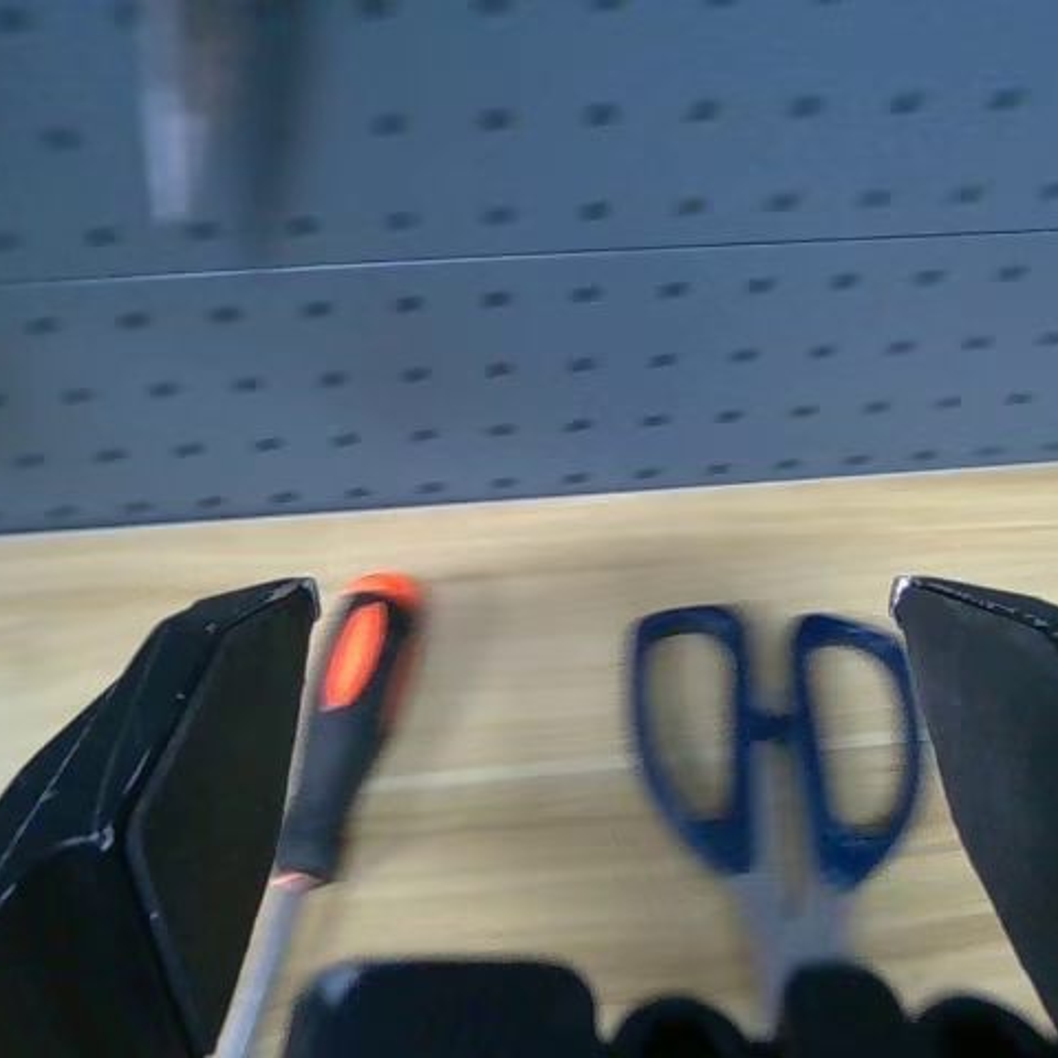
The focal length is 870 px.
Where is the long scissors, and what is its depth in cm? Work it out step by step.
Location: (794, 924)
Edges: (668, 822), (914, 800)
Size in pixels = √((914 - 668)² + (822 - 800)²) = 247 px
Actual size ≈ 6.4 cm
Distance = focal length × actual size / size in pixels = 870 × 6.4 / 247 = 22.5 cm
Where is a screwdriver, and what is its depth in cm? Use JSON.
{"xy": [349, 706], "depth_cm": 22.8}
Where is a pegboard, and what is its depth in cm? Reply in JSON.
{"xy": [505, 247], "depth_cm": 22.3}
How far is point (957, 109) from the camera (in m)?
0.203
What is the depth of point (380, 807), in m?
0.231
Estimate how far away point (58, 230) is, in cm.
20.7
